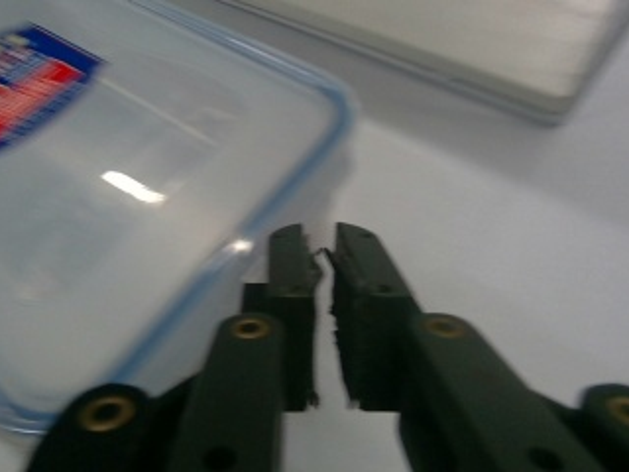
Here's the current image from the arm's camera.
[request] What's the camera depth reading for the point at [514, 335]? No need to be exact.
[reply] The camera is 16 cm from the point at [514, 335].
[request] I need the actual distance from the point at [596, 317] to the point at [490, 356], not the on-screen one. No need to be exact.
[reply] Roughly 12 cm in a straight line.
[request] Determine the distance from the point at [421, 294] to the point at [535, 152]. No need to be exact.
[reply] Straight line: 9 cm.
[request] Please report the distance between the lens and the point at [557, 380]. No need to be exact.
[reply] Maybe 15 cm.
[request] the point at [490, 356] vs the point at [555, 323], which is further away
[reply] The point at [555, 323] is further away.
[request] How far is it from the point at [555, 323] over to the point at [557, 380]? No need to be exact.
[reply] My estimate is 2 cm.
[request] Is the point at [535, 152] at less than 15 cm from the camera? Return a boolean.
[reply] False
